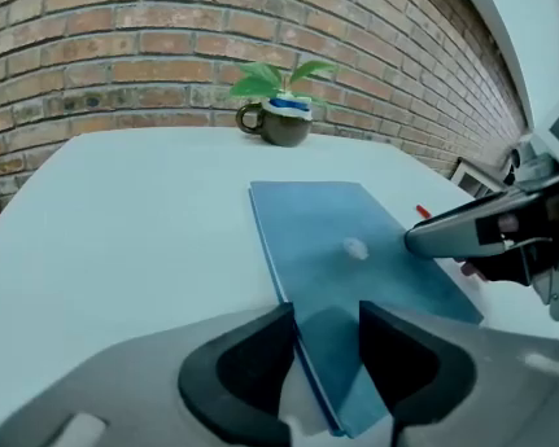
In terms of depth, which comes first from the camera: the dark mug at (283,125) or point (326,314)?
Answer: Point (326,314).
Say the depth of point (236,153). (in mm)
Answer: 283 mm.
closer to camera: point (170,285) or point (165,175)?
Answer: Point (170,285).
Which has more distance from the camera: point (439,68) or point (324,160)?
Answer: Point (439,68).
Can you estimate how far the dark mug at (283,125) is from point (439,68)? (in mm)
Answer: 765 mm.
